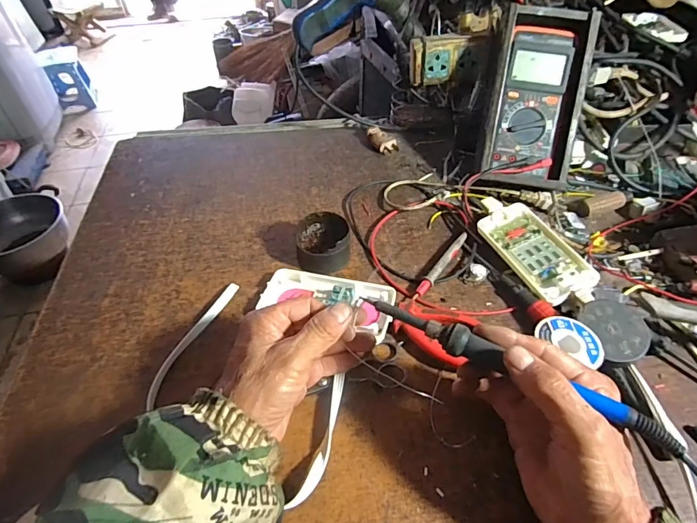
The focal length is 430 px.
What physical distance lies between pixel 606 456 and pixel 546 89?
43.6 cm

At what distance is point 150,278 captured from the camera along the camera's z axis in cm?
44.5

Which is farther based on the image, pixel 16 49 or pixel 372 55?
pixel 16 49

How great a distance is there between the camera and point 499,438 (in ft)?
1.103

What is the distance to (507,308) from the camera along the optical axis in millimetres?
426

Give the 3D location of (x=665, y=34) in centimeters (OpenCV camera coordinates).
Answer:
(45.1, -32.3, 60.7)

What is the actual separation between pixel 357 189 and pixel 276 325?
289 millimetres

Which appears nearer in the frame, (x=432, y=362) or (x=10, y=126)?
(x=432, y=362)

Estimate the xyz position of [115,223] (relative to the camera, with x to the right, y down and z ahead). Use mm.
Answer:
(-274, -44, 501)

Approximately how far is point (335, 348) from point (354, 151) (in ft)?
1.149

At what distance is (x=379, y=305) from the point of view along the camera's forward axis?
331 millimetres

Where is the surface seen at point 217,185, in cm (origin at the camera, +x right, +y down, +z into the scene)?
(-17.2, -10.0, 55.9)

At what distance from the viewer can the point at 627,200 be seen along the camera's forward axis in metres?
0.530

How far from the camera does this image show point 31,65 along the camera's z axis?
6.525 ft

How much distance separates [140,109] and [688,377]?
8.888 ft

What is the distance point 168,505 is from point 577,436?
0.227 meters

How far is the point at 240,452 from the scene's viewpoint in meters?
0.263

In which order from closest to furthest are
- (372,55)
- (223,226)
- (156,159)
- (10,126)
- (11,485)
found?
(11,485), (223,226), (156,159), (372,55), (10,126)

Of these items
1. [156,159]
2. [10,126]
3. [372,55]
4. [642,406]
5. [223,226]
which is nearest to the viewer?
[642,406]

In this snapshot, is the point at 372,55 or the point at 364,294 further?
the point at 372,55

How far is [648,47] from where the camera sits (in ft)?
1.972

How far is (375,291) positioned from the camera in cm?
40.9

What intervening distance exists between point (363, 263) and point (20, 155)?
2.095m
